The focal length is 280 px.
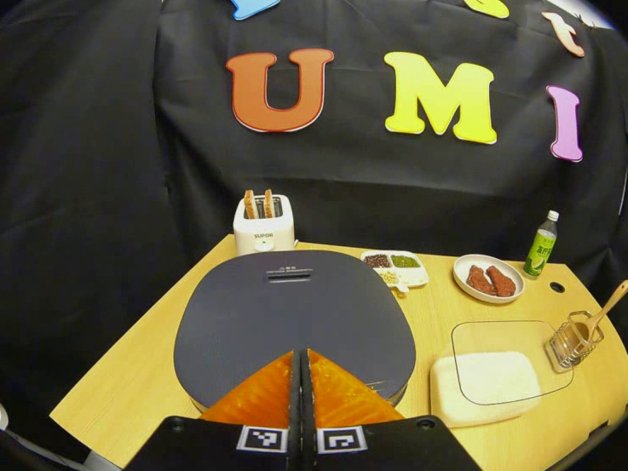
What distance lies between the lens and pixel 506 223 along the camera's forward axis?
756 millimetres

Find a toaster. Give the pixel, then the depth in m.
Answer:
(263,226), 0.531 m

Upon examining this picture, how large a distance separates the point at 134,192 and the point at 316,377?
34.80 inches

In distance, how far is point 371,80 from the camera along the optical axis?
66.3 centimetres

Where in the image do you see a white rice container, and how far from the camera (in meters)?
(486, 381), 0.277 meters

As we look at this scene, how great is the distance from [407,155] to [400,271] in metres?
0.389

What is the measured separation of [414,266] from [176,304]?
589mm

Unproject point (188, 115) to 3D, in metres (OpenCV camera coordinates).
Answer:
(-0.413, -0.453, 0.749)

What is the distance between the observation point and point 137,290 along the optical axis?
2.649ft

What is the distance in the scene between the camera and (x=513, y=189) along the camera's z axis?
70.7cm

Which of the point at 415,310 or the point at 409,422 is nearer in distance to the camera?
the point at 409,422

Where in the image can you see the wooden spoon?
(613, 299)

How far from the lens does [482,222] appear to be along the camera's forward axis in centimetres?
77.6

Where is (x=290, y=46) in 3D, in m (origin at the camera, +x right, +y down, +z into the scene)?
(-0.070, -0.659, 0.638)

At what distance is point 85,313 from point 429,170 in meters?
1.222

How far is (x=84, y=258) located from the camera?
0.612 m

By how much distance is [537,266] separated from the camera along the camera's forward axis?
562 mm

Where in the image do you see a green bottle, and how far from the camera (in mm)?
[539, 245], 543 mm

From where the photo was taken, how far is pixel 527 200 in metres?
0.705

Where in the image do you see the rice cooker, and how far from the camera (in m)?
(294, 315), 0.208 m

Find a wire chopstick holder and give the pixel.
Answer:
(575, 343)

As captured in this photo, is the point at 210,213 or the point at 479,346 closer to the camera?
the point at 479,346

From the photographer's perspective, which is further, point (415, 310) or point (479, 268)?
point (479, 268)
